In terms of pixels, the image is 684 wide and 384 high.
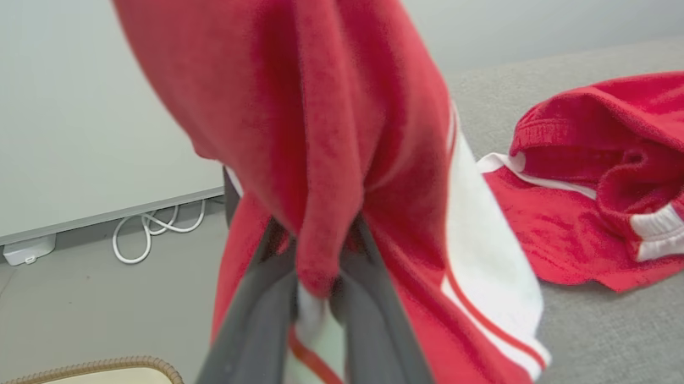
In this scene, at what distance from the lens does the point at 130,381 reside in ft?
1.538

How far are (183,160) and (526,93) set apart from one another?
603 millimetres

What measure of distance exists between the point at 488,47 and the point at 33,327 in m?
0.967

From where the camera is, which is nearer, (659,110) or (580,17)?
(659,110)

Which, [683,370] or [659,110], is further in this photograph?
[659,110]

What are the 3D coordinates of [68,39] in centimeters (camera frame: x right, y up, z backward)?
(-42.3, 23.6, -60.1)

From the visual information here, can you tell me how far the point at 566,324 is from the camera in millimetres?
228

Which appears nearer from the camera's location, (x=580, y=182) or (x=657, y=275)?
(x=657, y=275)

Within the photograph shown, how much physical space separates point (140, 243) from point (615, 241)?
0.829 meters

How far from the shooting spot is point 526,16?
2.477 feet

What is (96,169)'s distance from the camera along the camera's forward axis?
0.738 metres

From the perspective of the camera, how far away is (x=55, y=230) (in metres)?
0.793

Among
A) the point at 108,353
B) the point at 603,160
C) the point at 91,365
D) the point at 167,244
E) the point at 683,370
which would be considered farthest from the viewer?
the point at 167,244

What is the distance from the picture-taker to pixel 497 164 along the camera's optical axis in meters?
0.321

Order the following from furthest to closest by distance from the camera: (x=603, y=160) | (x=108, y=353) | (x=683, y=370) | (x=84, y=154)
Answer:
(x=84, y=154)
(x=108, y=353)
(x=603, y=160)
(x=683, y=370)

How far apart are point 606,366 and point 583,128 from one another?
0.451 ft

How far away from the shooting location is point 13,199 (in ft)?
2.400

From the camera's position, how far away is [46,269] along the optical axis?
0.800 m

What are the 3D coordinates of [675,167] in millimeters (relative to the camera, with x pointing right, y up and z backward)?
(183, 14, -230)

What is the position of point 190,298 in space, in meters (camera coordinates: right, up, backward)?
(-0.268, -0.187, -0.716)

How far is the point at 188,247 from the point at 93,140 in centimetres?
26.5

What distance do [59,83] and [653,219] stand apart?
77.1 centimetres

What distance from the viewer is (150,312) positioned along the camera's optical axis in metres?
0.700
